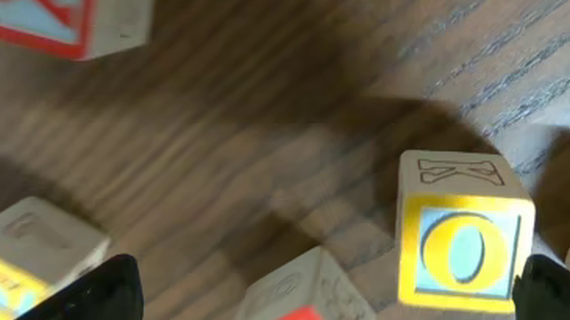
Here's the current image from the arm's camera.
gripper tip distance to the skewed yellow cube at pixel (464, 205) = 4 cm
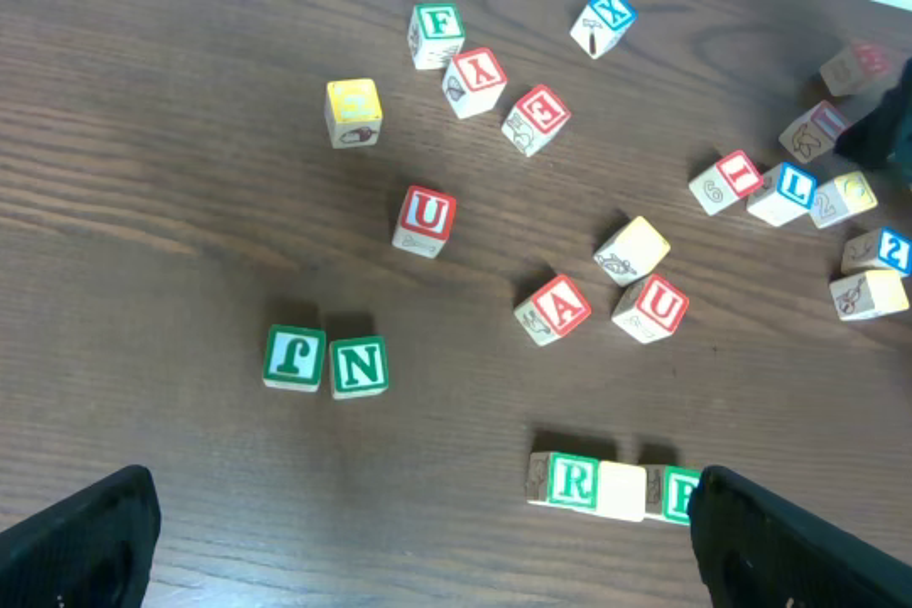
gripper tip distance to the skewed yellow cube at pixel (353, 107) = 29 cm
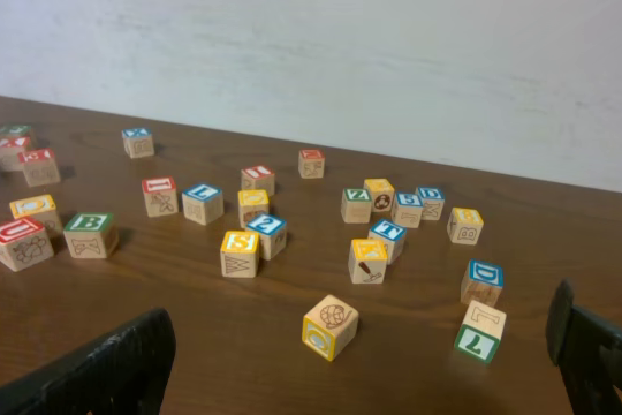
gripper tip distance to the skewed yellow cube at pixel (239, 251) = 25 cm
